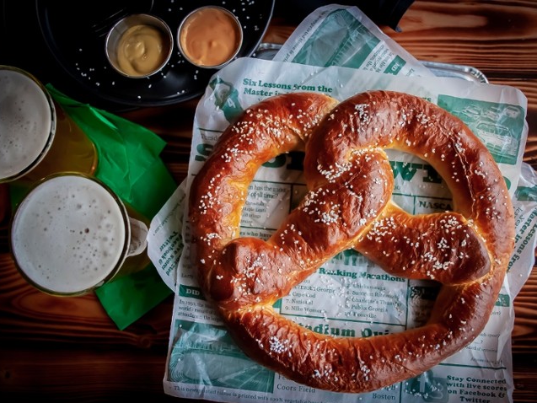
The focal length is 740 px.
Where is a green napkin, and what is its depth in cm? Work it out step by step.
Location: (134, 189)
Opposite edges: (114, 115), (142, 314)
Span in the image = √((142 − 114)² + (314 − 115)²) = 201 px
Real span ≈ 18.4 cm
Distance = focal length × real span ÷ span in the image = 740 × 18.4 ÷ 201 = 67.7 cm
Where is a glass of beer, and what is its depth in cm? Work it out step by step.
Location: (77, 235)
Opposite edges: (11, 228), (146, 242)
Span in the image = √((146 − 11)² + (242 − 228)²) = 136 px
Real span ≈ 11.1 cm
Distance = focal length × real span ÷ span in the image = 740 × 11.1 ÷ 136 = 60.4 cm
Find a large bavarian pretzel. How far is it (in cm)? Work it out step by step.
Location: (351, 225)
Opposite edges: (191, 225), (512, 238)
Span in the image = √((512 − 191)² + (238 − 225)²) = 321 px
Real span ≈ 26.9 cm
Distance = focal length × real span ÷ span in the image = 740 × 26.9 ÷ 321 = 62.0 cm
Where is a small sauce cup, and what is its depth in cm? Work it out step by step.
Location: (139, 45)
Opposite edges: (108, 59), (171, 32)
Span in the image = √((171 − 108)² + (59 − 32)²) = 69 px
Real span ≈ 6.2 cm
Distance = focal length × real span ÷ span in the image = 740 × 6.2 ÷ 69 = 66.5 cm
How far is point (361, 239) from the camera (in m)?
0.623
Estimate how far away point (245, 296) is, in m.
0.604
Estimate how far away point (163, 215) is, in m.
0.657
